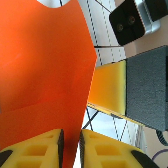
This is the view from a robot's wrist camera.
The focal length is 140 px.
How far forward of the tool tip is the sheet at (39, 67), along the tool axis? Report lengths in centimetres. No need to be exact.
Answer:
Along the tool axis, the sheet at (39, 67) sits beyond the tool tip by 5 cm.
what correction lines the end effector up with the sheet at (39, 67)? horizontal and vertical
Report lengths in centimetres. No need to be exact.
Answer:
You point straight at the sheet at (39, 67) after moving 3 cm left and 3 cm up.
